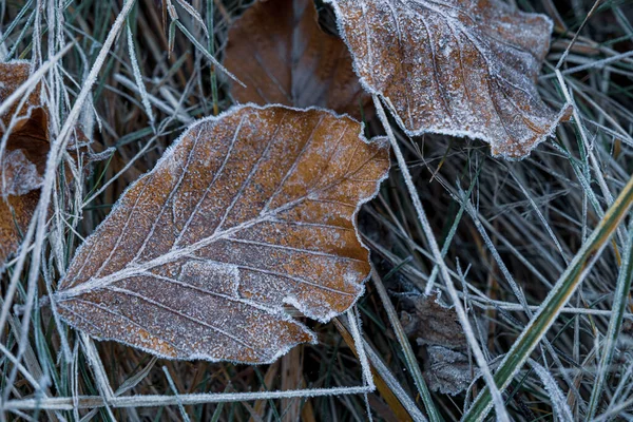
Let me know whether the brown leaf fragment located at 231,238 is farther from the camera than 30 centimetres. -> No
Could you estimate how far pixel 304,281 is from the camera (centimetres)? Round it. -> Roughly 18 centimetres
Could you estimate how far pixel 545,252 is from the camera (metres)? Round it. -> Roughly 0.22 metres
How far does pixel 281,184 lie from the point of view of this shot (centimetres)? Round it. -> Roughly 19 centimetres
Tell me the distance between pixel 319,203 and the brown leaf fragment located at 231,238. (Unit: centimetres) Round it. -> Roughly 2 centimetres
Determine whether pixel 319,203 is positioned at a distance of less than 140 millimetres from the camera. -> No
